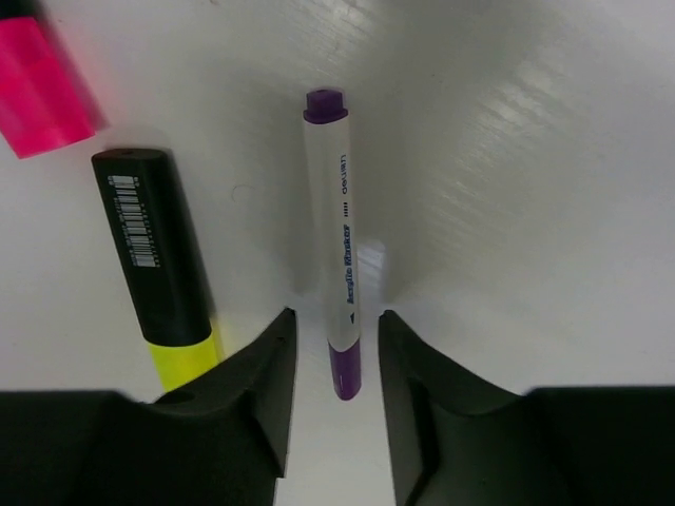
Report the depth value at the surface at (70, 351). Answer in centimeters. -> 19.2 cm
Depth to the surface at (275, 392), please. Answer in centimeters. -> 9.7 cm
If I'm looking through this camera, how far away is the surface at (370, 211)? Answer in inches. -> 5.3 in
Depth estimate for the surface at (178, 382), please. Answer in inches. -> 6.7 in
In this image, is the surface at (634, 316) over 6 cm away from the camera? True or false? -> true
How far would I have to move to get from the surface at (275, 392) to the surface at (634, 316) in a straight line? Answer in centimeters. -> 12.9 cm
